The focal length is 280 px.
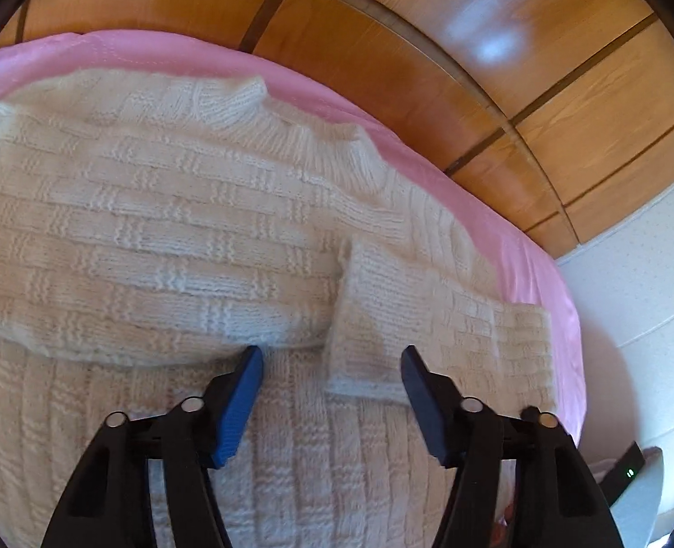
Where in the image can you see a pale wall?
(630, 306)

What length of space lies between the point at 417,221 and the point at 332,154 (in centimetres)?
8.0

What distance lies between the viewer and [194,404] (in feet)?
0.231

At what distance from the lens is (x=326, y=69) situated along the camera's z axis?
27.3 cm

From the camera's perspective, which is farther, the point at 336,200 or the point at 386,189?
the point at 386,189

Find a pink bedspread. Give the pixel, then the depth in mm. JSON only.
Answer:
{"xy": [504, 234], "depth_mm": 428}

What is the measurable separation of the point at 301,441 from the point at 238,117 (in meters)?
0.175

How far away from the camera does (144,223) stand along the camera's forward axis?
9.2cm

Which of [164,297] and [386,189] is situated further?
[386,189]

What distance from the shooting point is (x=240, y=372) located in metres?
0.088

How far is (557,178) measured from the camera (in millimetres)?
445

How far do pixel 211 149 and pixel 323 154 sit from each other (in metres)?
0.073

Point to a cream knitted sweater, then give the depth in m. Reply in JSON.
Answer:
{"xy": [162, 216], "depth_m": 0.098}

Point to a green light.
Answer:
[629,473]

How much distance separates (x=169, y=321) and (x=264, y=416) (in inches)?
2.05

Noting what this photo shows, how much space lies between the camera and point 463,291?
0.199 m

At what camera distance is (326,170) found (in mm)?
165

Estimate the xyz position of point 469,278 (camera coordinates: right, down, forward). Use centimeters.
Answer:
(11.6, 0.3, 22.5)

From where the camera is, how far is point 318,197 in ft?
0.495

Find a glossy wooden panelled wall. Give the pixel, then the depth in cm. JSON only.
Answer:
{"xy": [423, 62], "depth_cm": 26.6}

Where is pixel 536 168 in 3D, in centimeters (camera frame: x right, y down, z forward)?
(40.1, -21.4, 42.8)

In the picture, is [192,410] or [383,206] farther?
[383,206]
